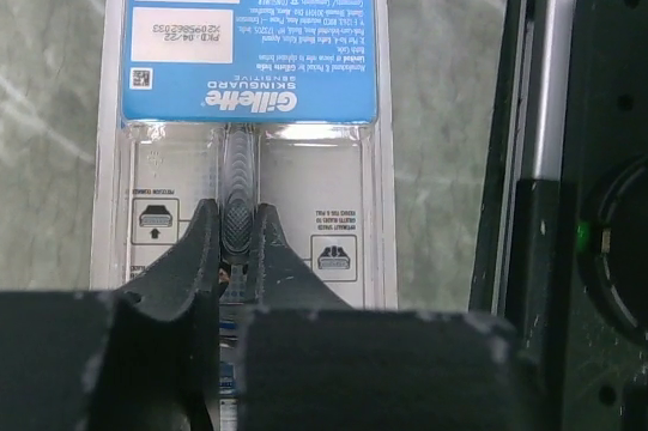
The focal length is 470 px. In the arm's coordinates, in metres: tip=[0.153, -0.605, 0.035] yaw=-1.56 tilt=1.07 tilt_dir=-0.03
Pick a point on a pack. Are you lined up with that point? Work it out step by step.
Pack: pixel (248, 49)
Spot straight below the gripper: (245, 217)
Error right in the picture ≈ 0.001 m
Error up in the picture ≈ 0.050 m
Picture right, in the arm's axes = (cos(yaw), sin(yaw)) = (cos(-1.56), sin(-1.56)) = (0.011, -1.000)
Picture up, in the arm's axes = (-sin(yaw), cos(yaw)) = (1.000, 0.011)
Move = error right × picture right + error up × picture up = 0.001 × (0.011, -1.000) + 0.050 × (1.000, 0.011) = (0.050, 0.000) m
Target = tip + move = (0.153, -0.605) + (0.050, 0.000) = (0.203, -0.605) m
Length of the move = √(0.050² + 0.000²) = 0.050 m
Lined up (within 0.02 m)? 0.050 ≥ 0.02, so no
